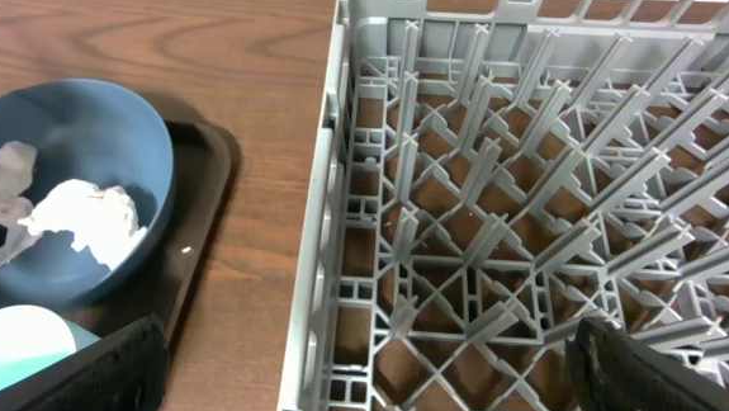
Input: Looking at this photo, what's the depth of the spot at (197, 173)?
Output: Roughly 0.353 m from the viewpoint.
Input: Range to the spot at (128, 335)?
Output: Approximately 0.081 m.
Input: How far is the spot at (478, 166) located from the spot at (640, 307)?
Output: Best guess: 0.156 m.
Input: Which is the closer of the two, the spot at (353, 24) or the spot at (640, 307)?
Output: That's the spot at (640, 307).
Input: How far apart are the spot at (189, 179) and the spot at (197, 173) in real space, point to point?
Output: It comes to 0.008 m.
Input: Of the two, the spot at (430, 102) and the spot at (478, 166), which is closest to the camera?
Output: The spot at (478, 166) is closer to the camera.
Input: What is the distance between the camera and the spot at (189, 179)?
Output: I'd estimate 0.351 m.
